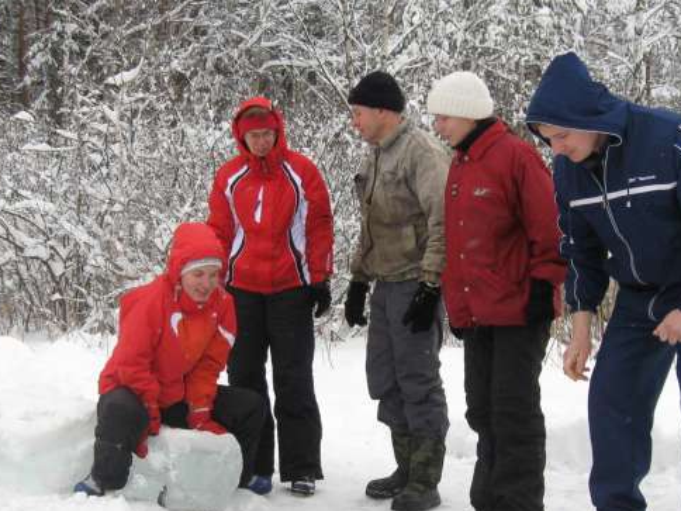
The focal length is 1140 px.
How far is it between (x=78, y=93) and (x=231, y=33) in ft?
38.4

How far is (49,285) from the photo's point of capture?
35.0 ft

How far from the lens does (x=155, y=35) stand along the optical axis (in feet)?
76.2

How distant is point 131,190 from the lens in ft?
31.3

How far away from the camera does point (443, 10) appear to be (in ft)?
46.5

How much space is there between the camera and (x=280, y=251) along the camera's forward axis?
5.60 metres

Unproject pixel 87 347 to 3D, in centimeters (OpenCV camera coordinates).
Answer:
(-188, 68, 863)

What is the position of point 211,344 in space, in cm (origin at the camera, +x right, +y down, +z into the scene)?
(-59, 41, 530)

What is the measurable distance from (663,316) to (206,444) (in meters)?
2.11

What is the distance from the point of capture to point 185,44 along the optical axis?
77.0ft

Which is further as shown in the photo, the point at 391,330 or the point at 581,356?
the point at 391,330

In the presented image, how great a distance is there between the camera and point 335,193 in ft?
31.2

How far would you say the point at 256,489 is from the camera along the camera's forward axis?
5574mm

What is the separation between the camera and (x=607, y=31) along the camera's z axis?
51.5ft

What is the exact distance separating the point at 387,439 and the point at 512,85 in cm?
700

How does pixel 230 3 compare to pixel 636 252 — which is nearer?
pixel 636 252

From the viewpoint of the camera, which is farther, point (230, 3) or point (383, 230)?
point (230, 3)

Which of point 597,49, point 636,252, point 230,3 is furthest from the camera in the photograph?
point 230,3

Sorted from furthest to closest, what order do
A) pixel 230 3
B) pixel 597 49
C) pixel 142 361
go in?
pixel 230 3 → pixel 597 49 → pixel 142 361

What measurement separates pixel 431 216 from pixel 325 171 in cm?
447

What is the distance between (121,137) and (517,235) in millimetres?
5467

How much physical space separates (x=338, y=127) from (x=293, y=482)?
188 inches

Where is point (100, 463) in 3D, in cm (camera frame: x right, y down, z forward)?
(-102, 89, 494)
